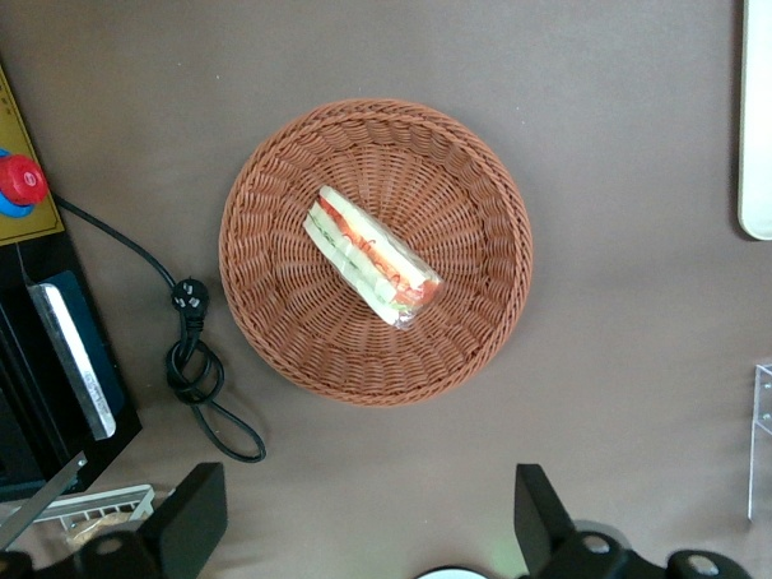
approach-axis distance from the fingertips to the basket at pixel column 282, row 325	354 millimeters
forward reach from fingertips to the sandwich	265 millimeters
the sandwich left/right from fingers	18 millimeters left
the sandwich vert. offset from the tool axis, wrist cam	54 millimeters up
the basket lateral side relative to the gripper	Left
